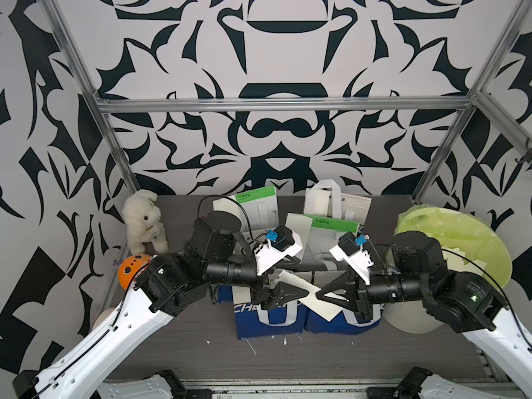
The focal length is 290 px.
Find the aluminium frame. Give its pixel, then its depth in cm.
(464, 102), 95.9 cm
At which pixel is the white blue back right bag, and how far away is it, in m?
(323, 198), 0.894 m
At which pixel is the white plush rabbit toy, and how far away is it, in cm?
(143, 215), 92.9 cm
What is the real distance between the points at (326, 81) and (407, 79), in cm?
25.1
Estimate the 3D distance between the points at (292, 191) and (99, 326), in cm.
95.8
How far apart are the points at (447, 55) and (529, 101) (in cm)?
25.9
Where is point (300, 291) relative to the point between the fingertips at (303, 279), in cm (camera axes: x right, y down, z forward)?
-1.1, 1.4, -4.6
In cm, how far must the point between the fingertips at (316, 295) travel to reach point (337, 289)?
5.2
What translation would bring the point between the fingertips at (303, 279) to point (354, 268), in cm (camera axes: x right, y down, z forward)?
8.2, -2.8, -5.2
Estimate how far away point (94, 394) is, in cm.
41.3
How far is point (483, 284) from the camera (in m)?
0.438
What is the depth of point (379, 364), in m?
0.822
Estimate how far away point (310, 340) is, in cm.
86.1
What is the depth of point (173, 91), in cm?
94.4
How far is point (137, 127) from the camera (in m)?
1.042
